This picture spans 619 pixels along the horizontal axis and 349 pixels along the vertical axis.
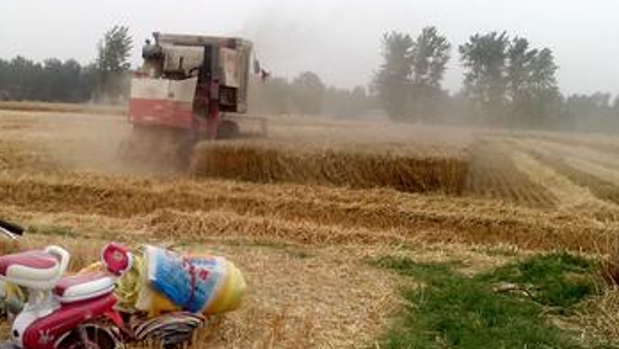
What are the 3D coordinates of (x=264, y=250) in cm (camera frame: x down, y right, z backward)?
(100, -61, -991)

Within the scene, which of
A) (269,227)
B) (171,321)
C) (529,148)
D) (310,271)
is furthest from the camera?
(529,148)

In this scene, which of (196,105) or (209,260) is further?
(196,105)

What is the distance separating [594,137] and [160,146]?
39582 mm

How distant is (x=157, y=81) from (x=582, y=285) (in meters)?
11.0

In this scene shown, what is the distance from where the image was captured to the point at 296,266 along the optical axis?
29.7ft

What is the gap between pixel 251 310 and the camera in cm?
692

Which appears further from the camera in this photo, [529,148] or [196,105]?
[529,148]

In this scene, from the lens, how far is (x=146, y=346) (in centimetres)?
554

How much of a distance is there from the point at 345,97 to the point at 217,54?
30.9 metres

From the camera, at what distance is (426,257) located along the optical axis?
397 inches

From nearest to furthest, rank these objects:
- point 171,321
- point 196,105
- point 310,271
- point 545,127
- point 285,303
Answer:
point 171,321, point 285,303, point 310,271, point 196,105, point 545,127

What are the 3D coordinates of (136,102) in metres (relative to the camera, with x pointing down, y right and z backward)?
(-1.59, -3.83, -16.40)

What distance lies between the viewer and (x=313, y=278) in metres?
8.44

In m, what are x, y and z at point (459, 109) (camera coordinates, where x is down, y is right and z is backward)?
(-5.25, 12.09, -62.43)

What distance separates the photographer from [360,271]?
895 cm

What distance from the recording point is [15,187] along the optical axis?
517 inches

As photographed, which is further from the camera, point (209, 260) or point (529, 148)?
point (529, 148)

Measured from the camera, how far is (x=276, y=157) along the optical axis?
1572cm

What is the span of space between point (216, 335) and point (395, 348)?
143cm

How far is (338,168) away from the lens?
15.9 metres

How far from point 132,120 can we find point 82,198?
163 inches

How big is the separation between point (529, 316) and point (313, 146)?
9.79m
